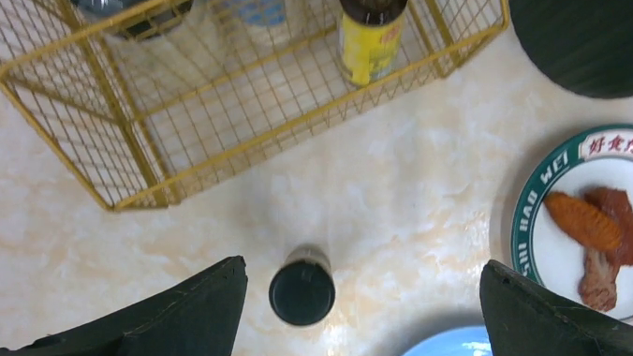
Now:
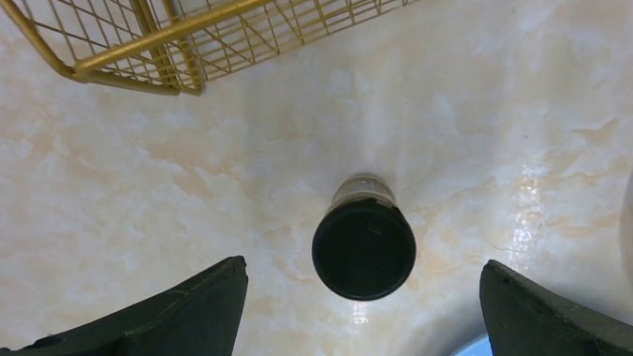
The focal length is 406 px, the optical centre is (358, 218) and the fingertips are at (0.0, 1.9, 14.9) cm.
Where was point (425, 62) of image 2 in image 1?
[336, 164]
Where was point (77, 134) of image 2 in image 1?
[85, 244]
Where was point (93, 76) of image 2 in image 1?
[123, 208]
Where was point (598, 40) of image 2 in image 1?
[447, 137]
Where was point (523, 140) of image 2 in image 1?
[413, 207]
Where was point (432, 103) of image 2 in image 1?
[345, 190]
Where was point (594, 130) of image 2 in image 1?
[458, 194]
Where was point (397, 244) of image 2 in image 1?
[329, 294]
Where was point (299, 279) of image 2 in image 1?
[266, 331]
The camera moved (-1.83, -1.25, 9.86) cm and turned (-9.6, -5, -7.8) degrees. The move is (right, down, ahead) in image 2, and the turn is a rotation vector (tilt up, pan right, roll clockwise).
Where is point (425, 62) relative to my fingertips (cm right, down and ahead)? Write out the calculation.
Same point in image 1: (336, 164)
Lens distortion: small
With the camera's turn undone = (336, 164) rotated by (9.6, 5, 7.8) degrees = (384, 93)
Disparity in x = 384 - 425 = -41 px
Pixels from centre = 384 - 358 = 26 px
Depth = (focal length × move right - pixels from centre × move ahead) / disparity = (406 × (-1.83) - 26 × 9.86) / (-41) = (-742.98 - 256.36) / (-41) = -999.34 / (-41) = 24.4 cm
Right of the camera = (x - centre x) × depth / focal length = (425 - 358) × 24.4 / 406 = 4.0 cm
Down from the camera = (y - centre y) × depth / focal length = (62 - 218) × 24.4 / 406 = -9.4 cm
Offset = (right, down, depth) - fingertips = (4.0, -9.4, 24.4) - (0.0, 1.9, 14.9) = (4.0, -11.3, 9.5) cm
Between the fingers? no
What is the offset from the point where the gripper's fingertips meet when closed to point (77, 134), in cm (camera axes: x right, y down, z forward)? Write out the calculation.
Same point in image 1: (85, 244)
Lens distortion: small
With the camera's turn undone = (85, 244) rotated by (9.6, 5, 7.8) degrees = (135, 143)
Disparity in x = 135 - 77 = 58 px
Pixels from centre = 135 - 358 = -223 px
Depth = (focal length × move right - pixels from centre × move ahead) / disparity = (406 × (-1.83) - (-223) × 9.86) / 58 = (-742.98 - (-2198.78)) / 58 = 1455.8 / 58 = 25.1 cm
Right of the camera ≈ -17.6 cm
Down from the camera ≈ -5.3 cm
Offset = (right, down, depth) - fingertips = (-17.6, -5.3, 25.1) - (0.0, 1.9, 14.9) = (-17.6, -7.2, 10.2) cm
Between the fingers? no
